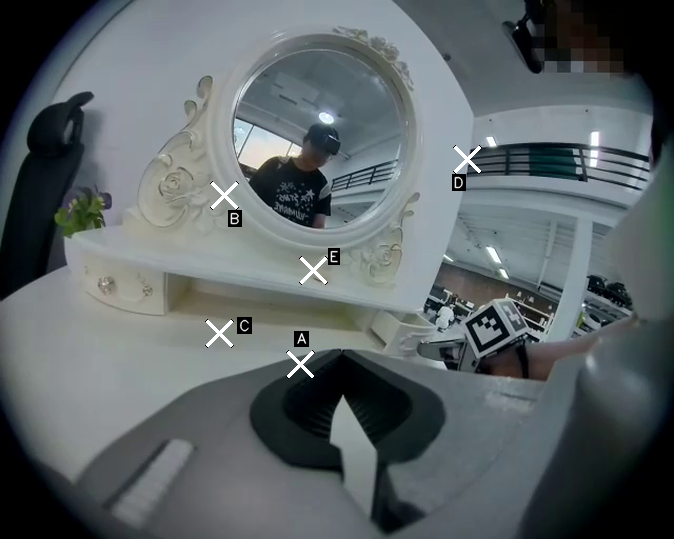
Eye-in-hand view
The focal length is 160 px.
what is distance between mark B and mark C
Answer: Looks like 231 mm.
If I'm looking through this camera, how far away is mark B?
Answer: Depth: 231 mm.
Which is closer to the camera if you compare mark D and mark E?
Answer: Mark E is closer.
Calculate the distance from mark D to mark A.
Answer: I'd say 1052 mm.
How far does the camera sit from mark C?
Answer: 192 mm or so.
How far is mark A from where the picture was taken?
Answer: Estimated at 82 mm.
